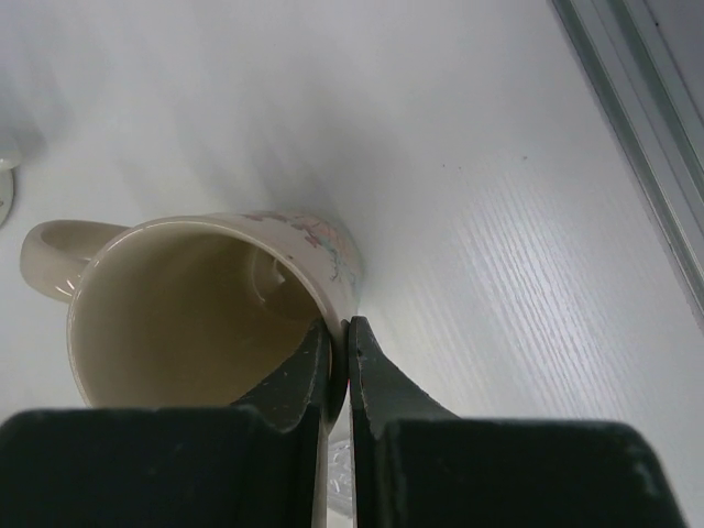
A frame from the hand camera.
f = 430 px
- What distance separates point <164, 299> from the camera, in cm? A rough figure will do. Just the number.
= 17
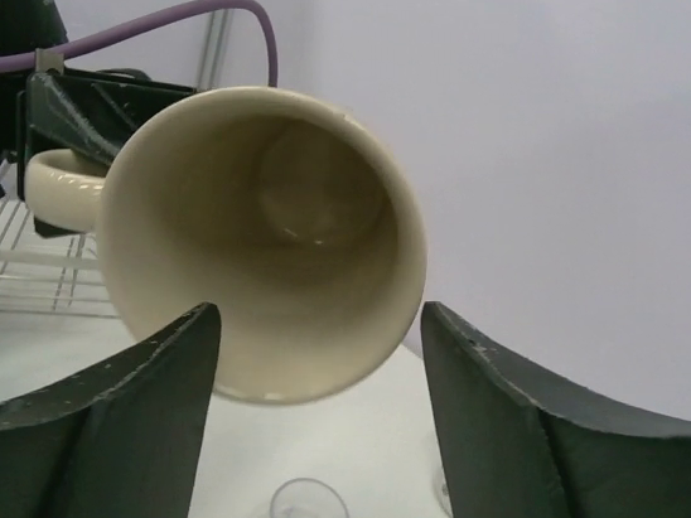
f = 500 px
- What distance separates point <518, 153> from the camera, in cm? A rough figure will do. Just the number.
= 59
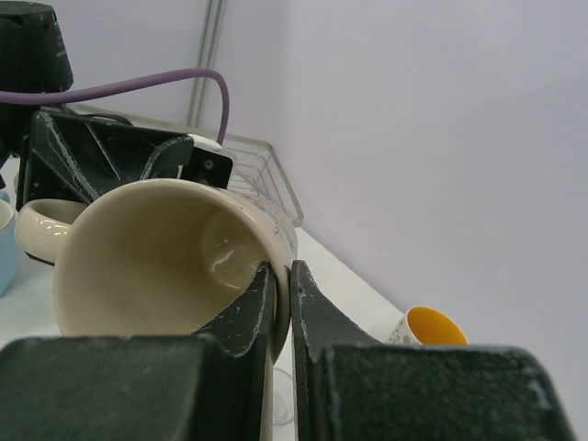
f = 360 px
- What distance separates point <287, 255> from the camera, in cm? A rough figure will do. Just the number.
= 14
